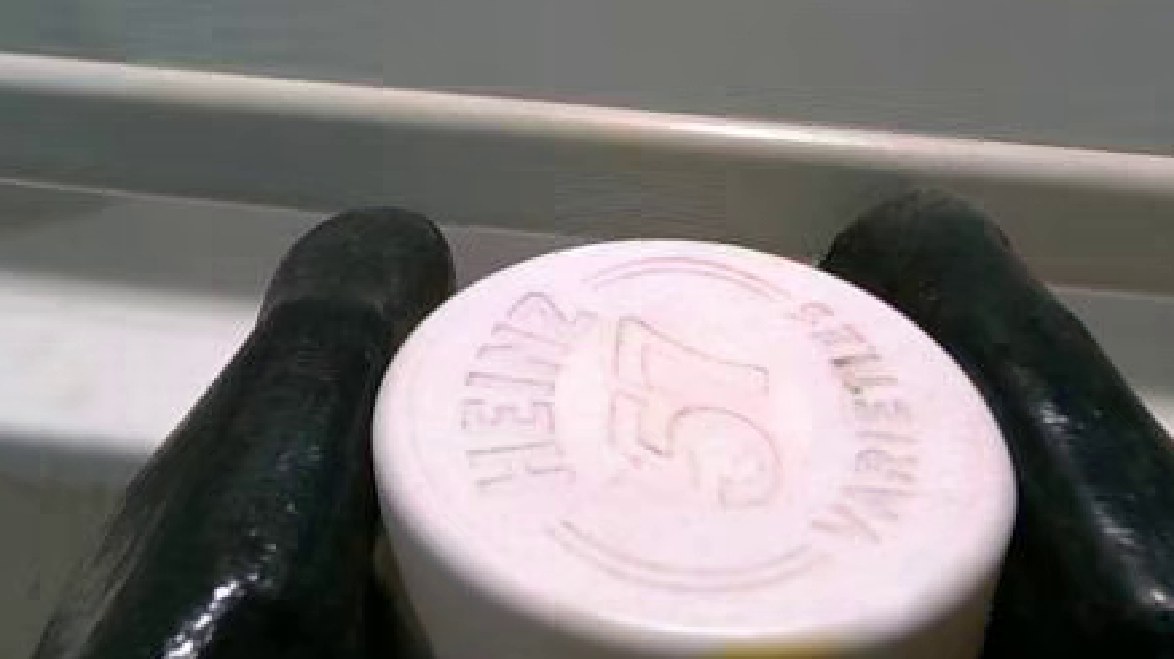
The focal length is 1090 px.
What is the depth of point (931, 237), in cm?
8.6
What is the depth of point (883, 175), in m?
0.090
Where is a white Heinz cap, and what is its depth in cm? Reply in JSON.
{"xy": [700, 494], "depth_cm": 6.2}
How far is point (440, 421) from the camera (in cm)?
6.4
